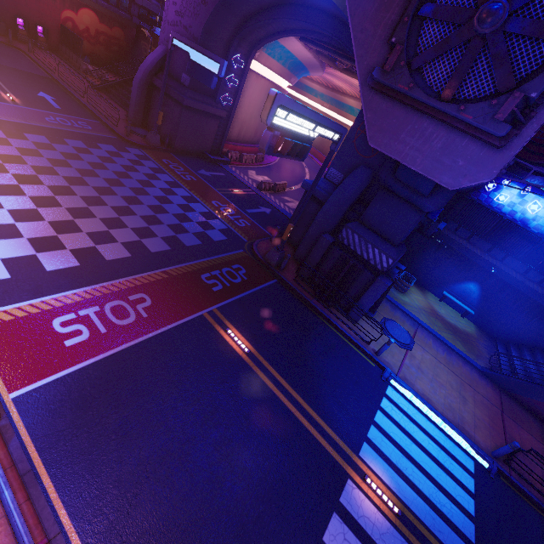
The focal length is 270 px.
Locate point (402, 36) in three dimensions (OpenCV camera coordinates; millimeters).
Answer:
(3659, -6616, 7629)

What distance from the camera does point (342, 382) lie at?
10.5 m

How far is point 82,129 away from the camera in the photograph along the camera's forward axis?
18172 mm

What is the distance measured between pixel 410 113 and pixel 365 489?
1143 centimetres

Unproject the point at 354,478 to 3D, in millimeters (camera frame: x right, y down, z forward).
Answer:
(2362, 5935, 7832)

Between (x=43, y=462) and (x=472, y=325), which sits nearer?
(x=43, y=462)

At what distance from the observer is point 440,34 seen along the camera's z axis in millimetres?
7504

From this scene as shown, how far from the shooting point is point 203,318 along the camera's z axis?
10.0 meters

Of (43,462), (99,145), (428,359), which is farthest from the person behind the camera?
(99,145)

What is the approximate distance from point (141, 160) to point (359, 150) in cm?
1411

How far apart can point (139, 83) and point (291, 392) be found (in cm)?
2467

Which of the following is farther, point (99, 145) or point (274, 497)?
point (99, 145)

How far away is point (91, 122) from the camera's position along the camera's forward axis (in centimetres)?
1975

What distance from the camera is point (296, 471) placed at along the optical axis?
288 inches

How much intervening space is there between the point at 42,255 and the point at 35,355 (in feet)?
13.1

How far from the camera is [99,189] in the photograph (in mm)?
13617

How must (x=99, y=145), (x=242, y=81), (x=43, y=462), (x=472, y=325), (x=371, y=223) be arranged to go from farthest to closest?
(x=242, y=81)
(x=472, y=325)
(x=99, y=145)
(x=371, y=223)
(x=43, y=462)

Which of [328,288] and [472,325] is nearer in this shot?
[328,288]

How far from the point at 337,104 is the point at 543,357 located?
162 ft

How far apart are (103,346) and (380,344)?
11.6 metres

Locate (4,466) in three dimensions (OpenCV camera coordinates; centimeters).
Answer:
(-493, 358, 502)

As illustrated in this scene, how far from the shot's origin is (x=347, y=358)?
11.8 meters

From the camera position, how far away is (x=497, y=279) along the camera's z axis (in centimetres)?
1919
